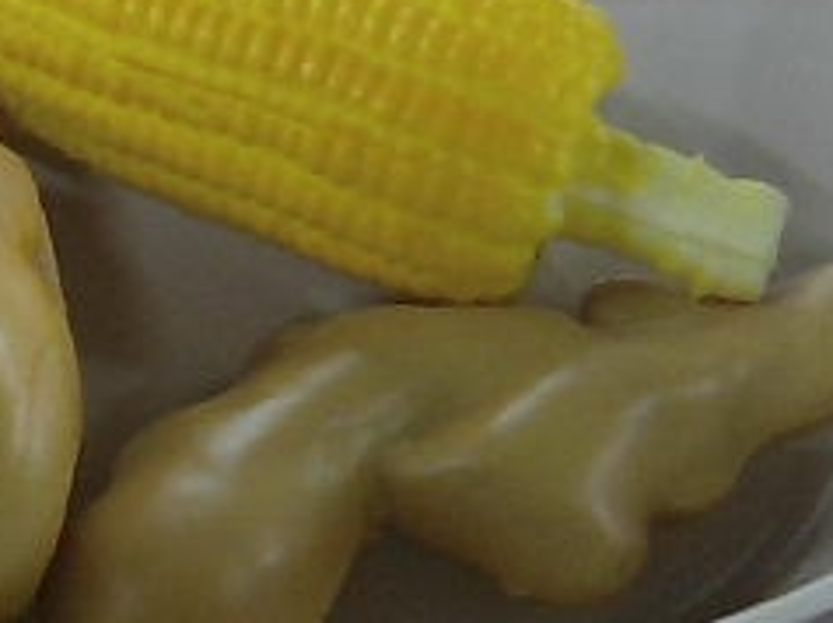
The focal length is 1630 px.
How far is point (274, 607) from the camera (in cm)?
19.5
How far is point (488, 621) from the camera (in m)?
0.21
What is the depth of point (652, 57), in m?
0.24
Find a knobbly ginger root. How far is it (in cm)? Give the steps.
Location: (523, 435)
Endpoints: (446, 311), (536, 598)
Span in the image = √((536 − 446)² + (598 − 311)²) = 301 px
True span ≈ 3.8 cm
Depth = focal length × true span / span in the image = 1630 × 3.8 / 301 = 20.6 cm
